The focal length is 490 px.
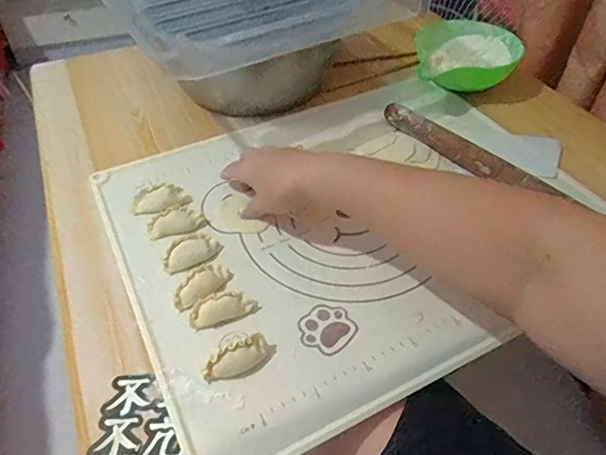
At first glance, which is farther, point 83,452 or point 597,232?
point 83,452

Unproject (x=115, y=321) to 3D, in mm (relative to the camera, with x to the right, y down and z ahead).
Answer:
(-170, 86, 442)

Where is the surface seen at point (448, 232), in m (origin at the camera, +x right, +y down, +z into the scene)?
(0.106, 0.003, 0.354)

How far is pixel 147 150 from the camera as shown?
62.5cm

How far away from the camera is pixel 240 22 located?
0.637 metres

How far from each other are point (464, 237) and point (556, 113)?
0.413 meters

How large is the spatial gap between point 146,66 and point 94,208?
0.320 meters

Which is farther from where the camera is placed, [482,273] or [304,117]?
[304,117]

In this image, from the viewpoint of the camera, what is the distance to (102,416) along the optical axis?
38.5 cm

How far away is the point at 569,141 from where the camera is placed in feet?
2.025

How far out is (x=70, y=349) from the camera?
1.407 feet

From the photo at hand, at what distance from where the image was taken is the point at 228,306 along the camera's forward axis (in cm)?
43.7

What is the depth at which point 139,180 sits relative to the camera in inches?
22.70

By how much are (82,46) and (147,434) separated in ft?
5.843

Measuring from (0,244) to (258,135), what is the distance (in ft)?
2.761

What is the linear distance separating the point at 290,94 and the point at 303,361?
384mm

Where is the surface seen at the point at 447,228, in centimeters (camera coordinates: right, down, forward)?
(10.5, 0.1, 35.4)

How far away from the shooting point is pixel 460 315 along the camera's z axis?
441 millimetres

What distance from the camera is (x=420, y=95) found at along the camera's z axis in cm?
69.9

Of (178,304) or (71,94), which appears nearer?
(178,304)

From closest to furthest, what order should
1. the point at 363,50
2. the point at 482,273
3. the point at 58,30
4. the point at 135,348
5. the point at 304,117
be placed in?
the point at 482,273 → the point at 135,348 → the point at 304,117 → the point at 363,50 → the point at 58,30

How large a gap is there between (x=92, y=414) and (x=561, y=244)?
0.365 metres

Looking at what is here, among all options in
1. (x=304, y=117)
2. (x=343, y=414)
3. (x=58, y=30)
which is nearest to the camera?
(x=343, y=414)
